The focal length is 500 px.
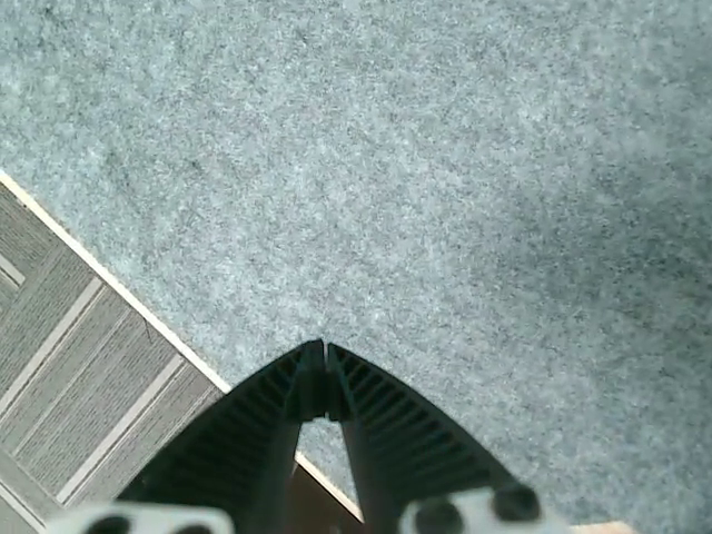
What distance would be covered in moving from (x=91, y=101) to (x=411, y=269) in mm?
184

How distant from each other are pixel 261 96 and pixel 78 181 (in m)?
0.109

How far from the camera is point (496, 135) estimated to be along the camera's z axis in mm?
229

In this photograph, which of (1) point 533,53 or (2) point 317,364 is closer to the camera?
(2) point 317,364

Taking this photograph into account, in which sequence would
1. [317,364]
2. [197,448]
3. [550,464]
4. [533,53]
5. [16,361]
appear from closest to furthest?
[197,448]
[317,364]
[533,53]
[550,464]
[16,361]

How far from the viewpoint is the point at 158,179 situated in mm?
259

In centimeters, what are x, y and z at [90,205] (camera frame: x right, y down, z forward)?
(-13.9, -3.3, 26.6)

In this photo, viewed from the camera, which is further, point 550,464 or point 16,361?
point 16,361

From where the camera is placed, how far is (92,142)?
10.28 inches

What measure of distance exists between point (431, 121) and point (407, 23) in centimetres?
4.5

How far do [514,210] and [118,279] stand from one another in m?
0.206

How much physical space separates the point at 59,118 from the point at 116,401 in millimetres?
933

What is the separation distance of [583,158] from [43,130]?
269 mm

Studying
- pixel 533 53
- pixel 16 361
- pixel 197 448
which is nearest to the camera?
pixel 197 448

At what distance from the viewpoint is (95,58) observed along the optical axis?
0.255 m

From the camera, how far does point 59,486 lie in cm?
111.4

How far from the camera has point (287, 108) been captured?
243 mm

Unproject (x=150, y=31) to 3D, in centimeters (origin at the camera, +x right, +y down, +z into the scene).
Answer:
(-10.0, -11.6, 24.8)

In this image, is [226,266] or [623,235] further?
[226,266]

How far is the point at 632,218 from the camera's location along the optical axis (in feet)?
0.737

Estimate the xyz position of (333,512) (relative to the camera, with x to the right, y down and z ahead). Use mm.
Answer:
(-11, 132, 272)

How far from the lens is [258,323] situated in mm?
261

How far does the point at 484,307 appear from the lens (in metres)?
0.241
